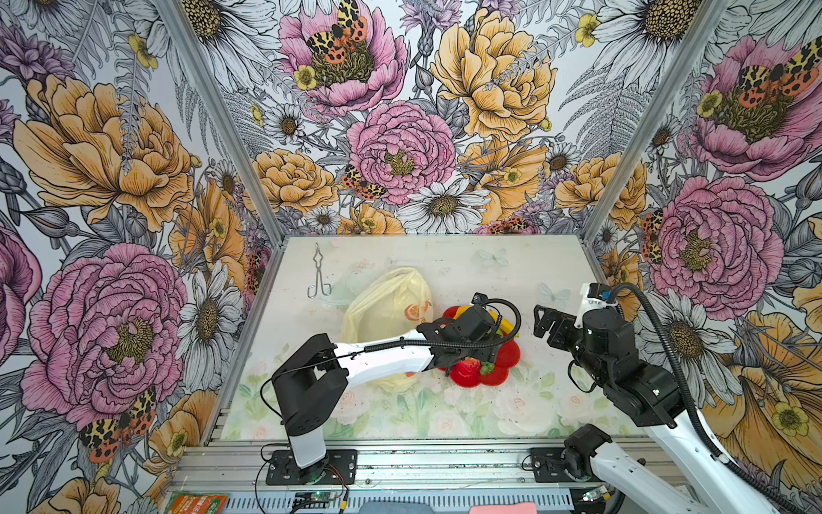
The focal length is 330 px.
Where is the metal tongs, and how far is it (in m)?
(317, 258), 1.180 m
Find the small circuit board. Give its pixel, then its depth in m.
(314, 496), 0.718 m
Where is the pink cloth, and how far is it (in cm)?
(523, 507), 69.4 cm
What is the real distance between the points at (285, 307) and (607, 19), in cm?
115.9
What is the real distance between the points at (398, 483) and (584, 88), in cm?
110.1
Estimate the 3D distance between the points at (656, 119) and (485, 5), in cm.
56.3
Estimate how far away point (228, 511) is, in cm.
71.0
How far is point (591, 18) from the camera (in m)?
0.76
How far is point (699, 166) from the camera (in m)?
0.79
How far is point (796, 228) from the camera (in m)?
0.59
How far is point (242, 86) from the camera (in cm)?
86.5
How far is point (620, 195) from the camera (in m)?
1.09
